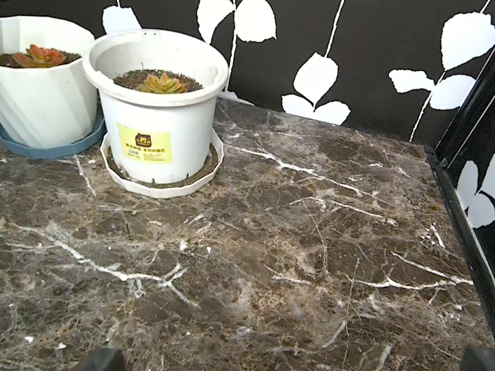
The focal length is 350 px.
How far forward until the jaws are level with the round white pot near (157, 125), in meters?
0.317 m.

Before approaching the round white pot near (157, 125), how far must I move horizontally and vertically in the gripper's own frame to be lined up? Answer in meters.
Left 0.156 m and down 0.056 m.

